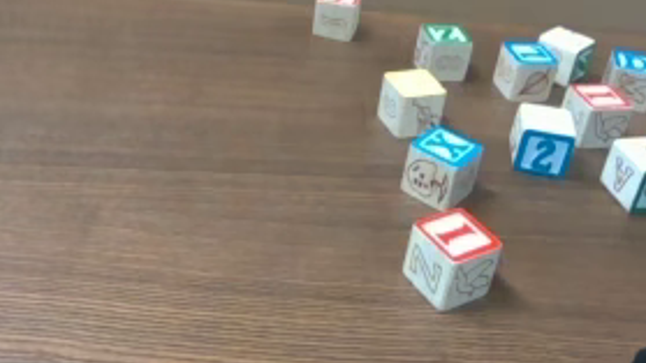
Determine whether the point at [603, 68] is positioned farther from the camera than the point at [401, 79]. Format: JSON
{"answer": true}
Determine whether the point at [158, 239] is positioned farther from the camera than the point at [26, 10]. Format: JSON
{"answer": false}
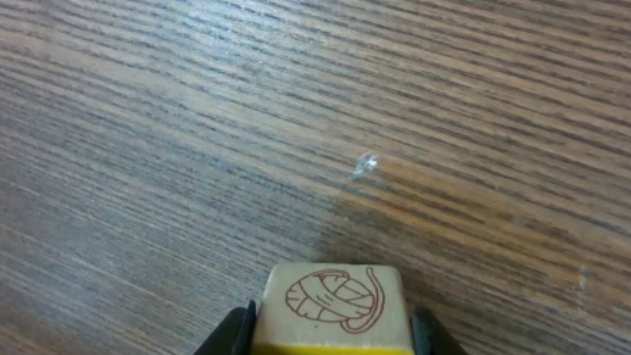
Determine whether the point at [464, 63] is positioned farther from the camera than the point at [125, 295]. Format: JSON
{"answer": false}
Determine whether the point at [309, 236] is positioned farther from the camera than the point at [99, 247]. Format: JSON
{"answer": false}
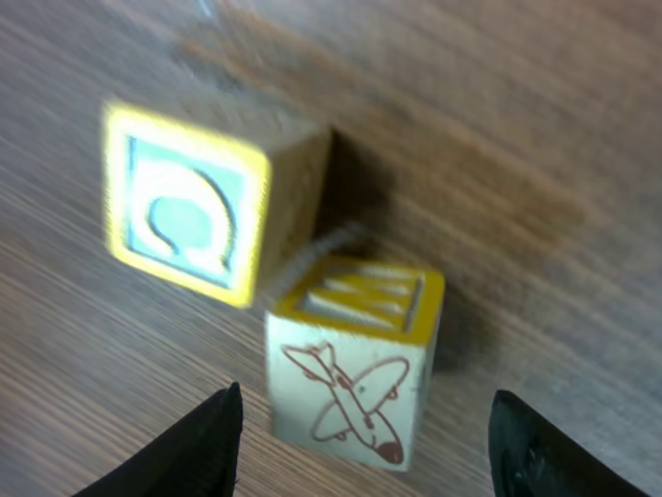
Determine whether the point at [651, 61] is positioned farther from the camera than the point at [42, 361]. Format: JSON
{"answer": false}
Determine whether the point at [48, 199] is positioned farther from the camera than the point at [613, 325]. Format: JSON
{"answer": true}
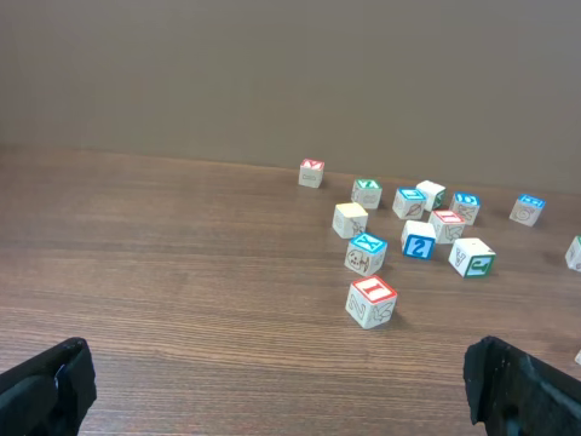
Determine whether the point at [242, 30] is positioned farther from the camera than the point at [170, 326]. Format: JSON
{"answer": true}
Determine whether the point at [137, 151] is positioned farther from the camera than the point at [101, 385]. Format: JSON
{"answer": true}
